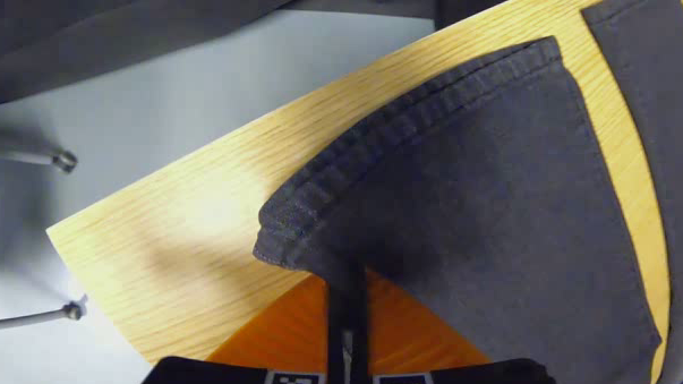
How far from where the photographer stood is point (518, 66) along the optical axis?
0.15 m

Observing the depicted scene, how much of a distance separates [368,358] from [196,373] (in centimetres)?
4.3

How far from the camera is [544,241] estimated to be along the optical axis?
16.9cm

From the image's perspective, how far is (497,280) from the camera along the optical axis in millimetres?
166

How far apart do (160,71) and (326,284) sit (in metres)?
0.93

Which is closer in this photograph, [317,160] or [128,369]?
[317,160]

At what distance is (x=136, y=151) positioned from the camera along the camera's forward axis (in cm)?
85.0

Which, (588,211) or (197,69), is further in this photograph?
(197,69)

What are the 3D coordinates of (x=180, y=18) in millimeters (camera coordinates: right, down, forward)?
(-347, -398, 628)

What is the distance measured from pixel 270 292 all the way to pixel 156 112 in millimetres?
869

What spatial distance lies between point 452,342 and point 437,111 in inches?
4.22

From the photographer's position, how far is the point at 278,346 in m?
0.09

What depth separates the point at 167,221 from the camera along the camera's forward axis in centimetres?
14.4

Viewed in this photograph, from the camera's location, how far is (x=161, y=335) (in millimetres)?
150

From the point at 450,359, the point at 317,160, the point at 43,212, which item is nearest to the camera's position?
the point at 450,359

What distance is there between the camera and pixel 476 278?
164mm

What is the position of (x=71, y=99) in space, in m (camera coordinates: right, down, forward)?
(-0.774, -0.255, 0.795)

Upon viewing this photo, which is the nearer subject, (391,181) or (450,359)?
(450,359)

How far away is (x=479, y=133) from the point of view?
156mm

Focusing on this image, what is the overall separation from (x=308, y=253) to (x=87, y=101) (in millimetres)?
1001

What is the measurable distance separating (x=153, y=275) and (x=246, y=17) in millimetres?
780

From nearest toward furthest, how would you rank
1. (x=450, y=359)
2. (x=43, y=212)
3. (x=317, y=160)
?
1. (x=450, y=359)
2. (x=317, y=160)
3. (x=43, y=212)

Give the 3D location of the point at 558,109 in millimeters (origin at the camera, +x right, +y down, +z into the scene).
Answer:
(116, -45, 163)
